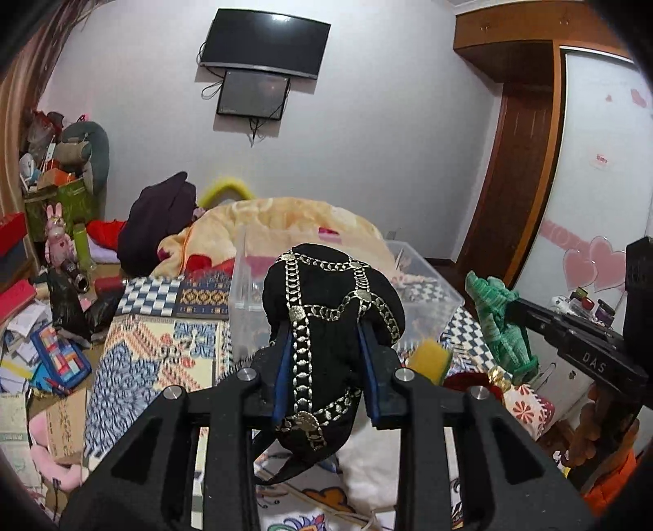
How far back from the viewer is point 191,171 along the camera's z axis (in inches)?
53.07

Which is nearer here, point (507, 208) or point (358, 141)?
point (358, 141)

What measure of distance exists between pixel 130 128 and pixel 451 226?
2.805 metres

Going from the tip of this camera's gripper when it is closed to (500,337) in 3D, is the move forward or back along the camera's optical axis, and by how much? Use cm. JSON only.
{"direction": "forward", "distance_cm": 3.1}

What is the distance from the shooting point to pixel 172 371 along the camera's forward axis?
0.634ft

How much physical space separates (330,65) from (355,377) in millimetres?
1778

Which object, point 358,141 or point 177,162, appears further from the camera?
point 358,141

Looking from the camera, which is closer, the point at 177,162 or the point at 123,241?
the point at 123,241

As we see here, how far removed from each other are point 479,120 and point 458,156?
19.47 inches

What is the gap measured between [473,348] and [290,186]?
1.530m

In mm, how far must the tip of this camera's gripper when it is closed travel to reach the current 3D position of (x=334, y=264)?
43

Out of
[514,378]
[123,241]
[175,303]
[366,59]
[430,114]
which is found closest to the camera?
[514,378]

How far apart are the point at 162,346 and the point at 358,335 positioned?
22.3cm

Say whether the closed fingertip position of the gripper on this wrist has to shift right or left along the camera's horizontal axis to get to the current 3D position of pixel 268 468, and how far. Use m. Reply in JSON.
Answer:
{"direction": "left", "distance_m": 0.044}

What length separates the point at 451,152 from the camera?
1.850m

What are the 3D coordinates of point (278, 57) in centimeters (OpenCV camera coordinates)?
(-29.0, -122.9, 110.0)

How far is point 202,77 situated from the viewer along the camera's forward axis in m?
1.075

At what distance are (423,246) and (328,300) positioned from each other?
233.4 cm

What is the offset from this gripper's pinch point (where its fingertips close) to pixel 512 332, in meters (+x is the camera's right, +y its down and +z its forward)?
(0.150, 0.020, 0.025)

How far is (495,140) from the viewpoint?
5.983 ft

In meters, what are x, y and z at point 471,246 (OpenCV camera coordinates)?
(1.439, -0.167, 2.200)

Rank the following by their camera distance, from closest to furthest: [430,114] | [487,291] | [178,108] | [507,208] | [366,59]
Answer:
1. [487,291]
2. [178,108]
3. [366,59]
4. [430,114]
5. [507,208]

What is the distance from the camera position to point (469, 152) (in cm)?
190.4

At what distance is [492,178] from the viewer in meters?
1.914

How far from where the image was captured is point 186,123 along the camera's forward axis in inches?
46.93

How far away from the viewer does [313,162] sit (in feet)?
5.190

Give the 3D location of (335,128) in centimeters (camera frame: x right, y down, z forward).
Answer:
(5.9, -90.3, 150.7)
